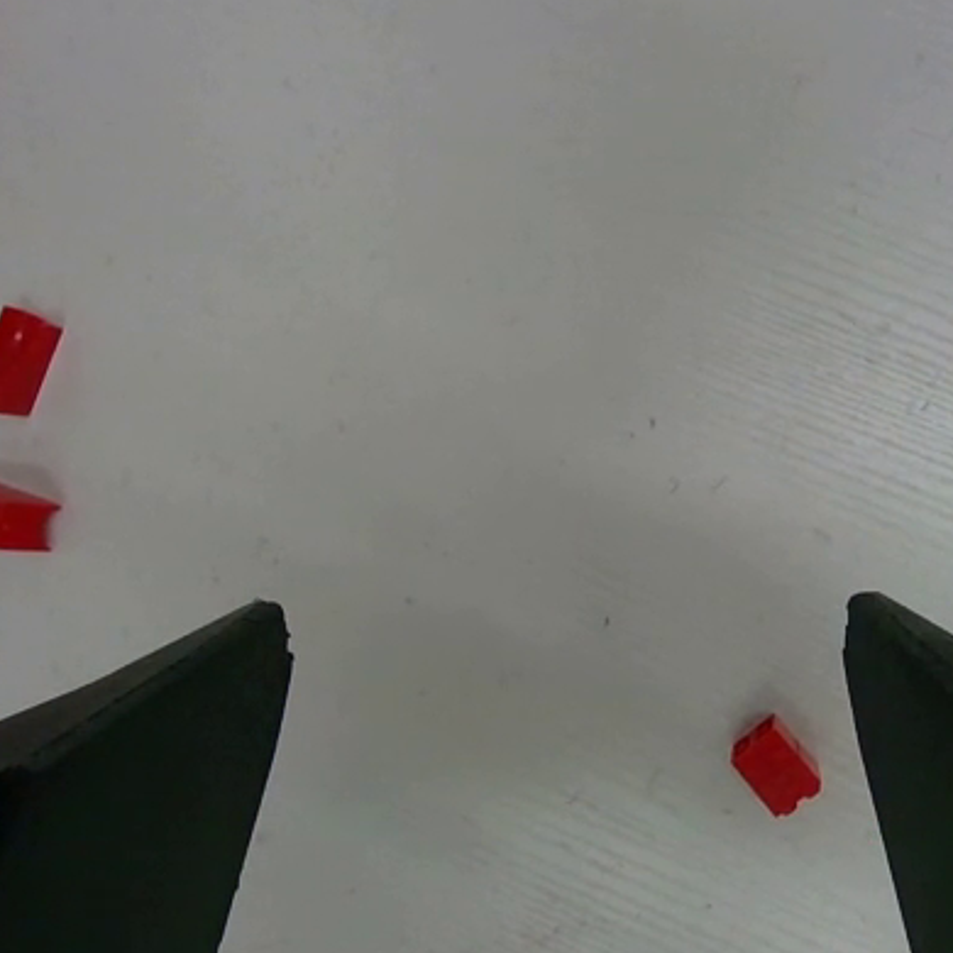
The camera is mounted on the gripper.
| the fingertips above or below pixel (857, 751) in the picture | Above. |
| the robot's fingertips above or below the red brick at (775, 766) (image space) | Above. |
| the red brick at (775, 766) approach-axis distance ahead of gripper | 1.2 inches. |
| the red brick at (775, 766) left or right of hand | Right. |
